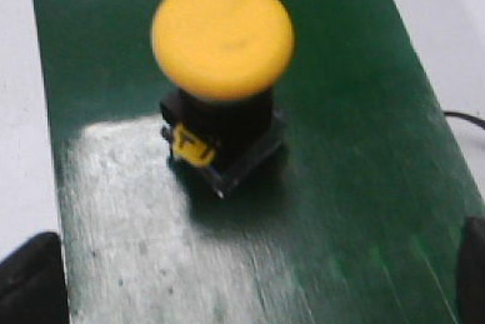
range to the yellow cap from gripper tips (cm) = 6.0
